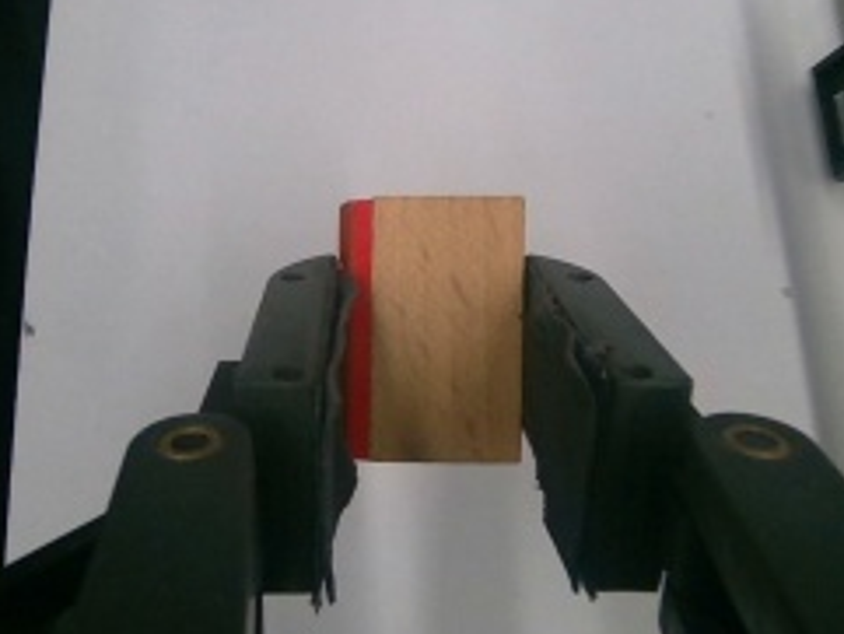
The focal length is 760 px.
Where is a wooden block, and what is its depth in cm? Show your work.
Location: (432, 246)
Opposite edges: (434, 197), (434, 460)
Size in pixels = 460 − 197 = 263 px
Real size ≈ 3.2 cm
Distance from the camera = focal length × real size ÷ size in pixels = 760 × 3.2 ÷ 263 = 9.2 cm
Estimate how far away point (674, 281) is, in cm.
16.5
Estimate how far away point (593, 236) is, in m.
0.168
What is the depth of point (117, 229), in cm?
17.2
